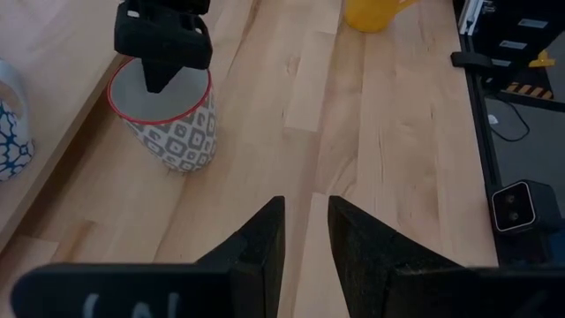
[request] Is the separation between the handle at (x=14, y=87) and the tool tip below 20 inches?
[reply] Yes.
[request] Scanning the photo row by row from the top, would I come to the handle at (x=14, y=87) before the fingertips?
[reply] Yes.
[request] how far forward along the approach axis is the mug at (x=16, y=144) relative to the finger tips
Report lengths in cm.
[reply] About 13.1 centimeters.
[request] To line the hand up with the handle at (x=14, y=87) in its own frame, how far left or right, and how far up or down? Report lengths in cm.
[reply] Left: 21.7 centimeters, then up: 3.5 centimeters.
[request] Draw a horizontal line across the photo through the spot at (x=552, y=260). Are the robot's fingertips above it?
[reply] Yes.
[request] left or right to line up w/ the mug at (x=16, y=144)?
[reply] Left.
